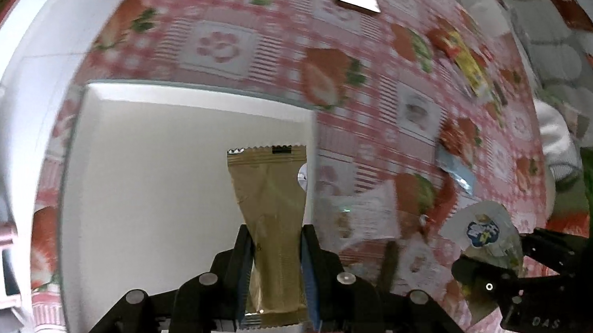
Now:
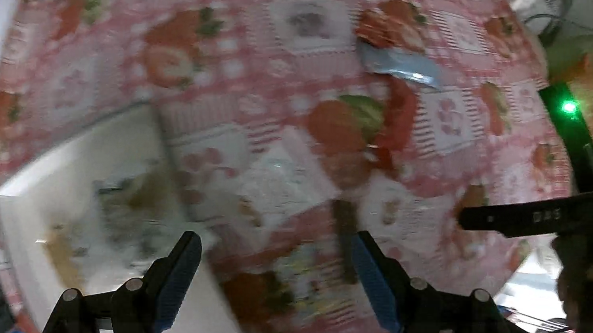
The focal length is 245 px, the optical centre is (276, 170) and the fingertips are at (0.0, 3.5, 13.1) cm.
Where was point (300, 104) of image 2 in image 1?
[392, 167]
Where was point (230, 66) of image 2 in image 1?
[361, 116]
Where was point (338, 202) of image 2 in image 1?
[393, 243]
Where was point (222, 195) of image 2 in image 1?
[326, 204]
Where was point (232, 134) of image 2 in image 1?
[347, 165]
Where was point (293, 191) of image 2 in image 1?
[379, 223]
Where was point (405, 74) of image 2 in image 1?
[456, 177]
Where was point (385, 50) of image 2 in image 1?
[452, 155]
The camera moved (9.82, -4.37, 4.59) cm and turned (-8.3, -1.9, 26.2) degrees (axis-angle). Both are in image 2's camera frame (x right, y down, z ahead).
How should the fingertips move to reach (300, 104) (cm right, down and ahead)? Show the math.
Same point in image 1: (392, 167)
Lens distortion: too large to triangulate
Estimated depth ~ 20.0 cm
Right of the camera ~ 1.9 cm
Down from the camera ~ -5.6 cm
Offset = (right, down, depth) - fingertips = (1.9, -5.6, 20.0) - (0.0, 3.5, 13.1) = (1.9, -9.1, 6.9) cm
Between the fingers? no
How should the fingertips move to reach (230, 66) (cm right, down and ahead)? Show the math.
Same point in image 1: (361, 116)
Lens distortion: too large to triangulate
Estimated depth ~ 19.6 cm
Right of the camera ~ -4.0 cm
Down from the camera ~ -9.1 cm
Offset = (right, down, depth) - fingertips = (-4.0, -9.1, 19.6) - (0.0, 3.5, 13.1) = (-4.0, -12.6, 6.5) cm
Between the fingers? no
